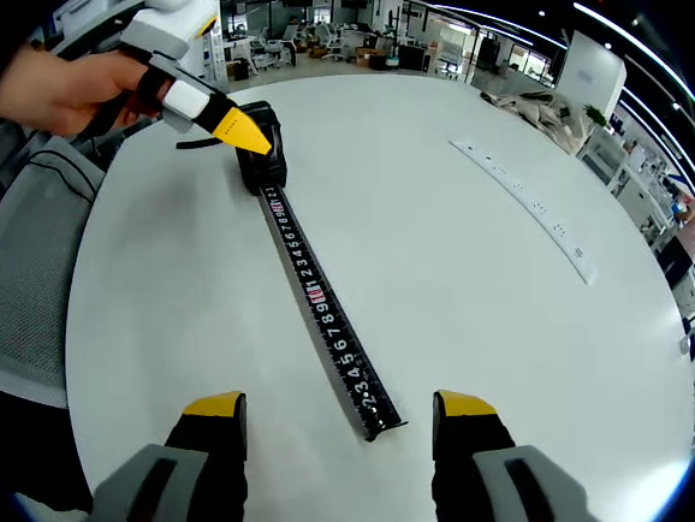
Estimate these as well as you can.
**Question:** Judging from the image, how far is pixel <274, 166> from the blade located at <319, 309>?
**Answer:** ~5.8in

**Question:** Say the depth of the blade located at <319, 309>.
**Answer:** ~6.6in

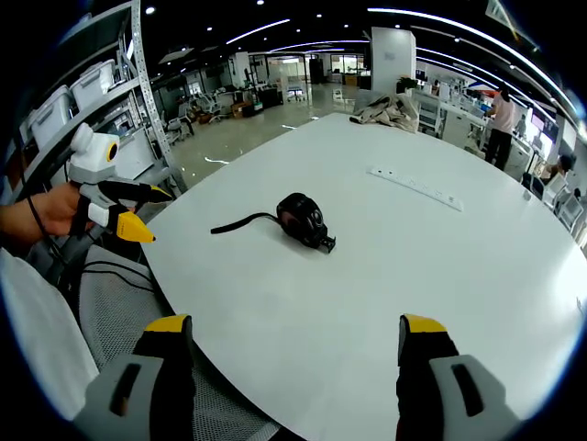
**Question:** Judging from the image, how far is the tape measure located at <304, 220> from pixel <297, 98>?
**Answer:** ~223.5in

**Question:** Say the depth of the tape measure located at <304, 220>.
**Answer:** ~12.4in

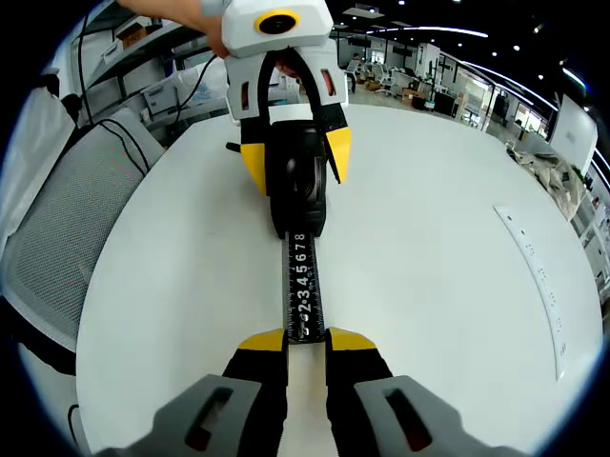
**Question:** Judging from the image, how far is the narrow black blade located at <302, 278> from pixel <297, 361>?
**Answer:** ~2.3in

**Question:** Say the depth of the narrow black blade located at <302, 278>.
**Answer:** ~5.3in

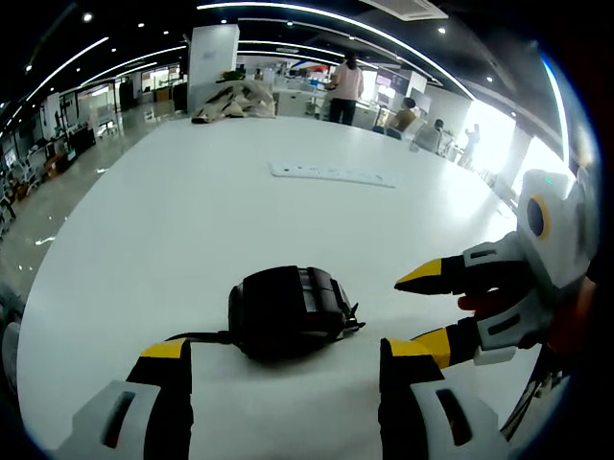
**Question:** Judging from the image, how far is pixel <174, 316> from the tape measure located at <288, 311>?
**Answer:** ~5.3in

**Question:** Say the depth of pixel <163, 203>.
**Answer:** ~11.0in

